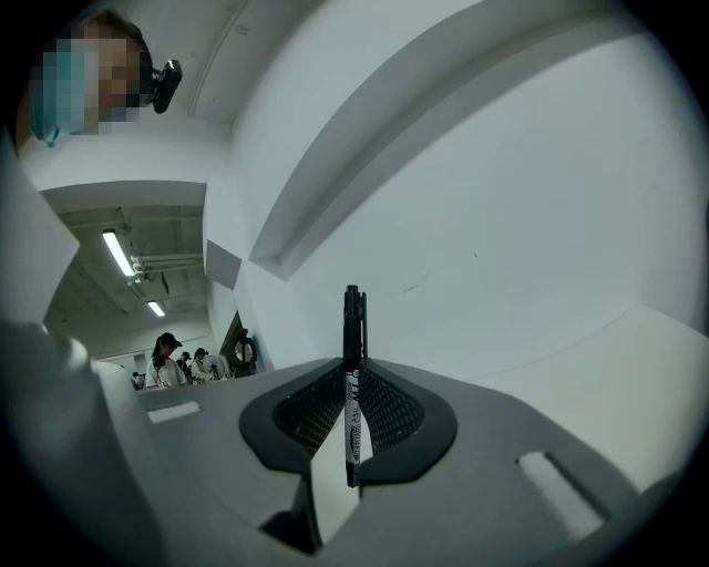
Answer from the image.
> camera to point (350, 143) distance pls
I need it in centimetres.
42.5
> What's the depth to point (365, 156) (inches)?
18.5
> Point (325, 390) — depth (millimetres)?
81
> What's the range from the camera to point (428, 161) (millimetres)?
361
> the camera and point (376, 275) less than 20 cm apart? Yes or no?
No.
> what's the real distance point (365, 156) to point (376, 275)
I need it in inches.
15.2
